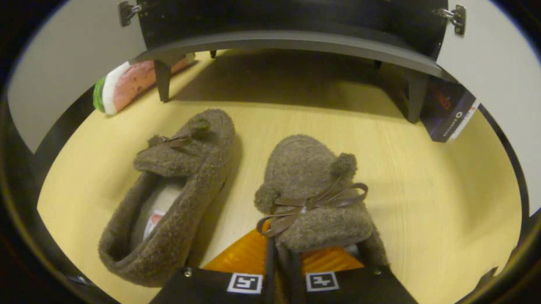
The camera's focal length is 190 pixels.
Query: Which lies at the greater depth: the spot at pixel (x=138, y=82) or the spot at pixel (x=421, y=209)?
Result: spot at pixel (x=138, y=82)
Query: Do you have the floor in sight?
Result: Yes.
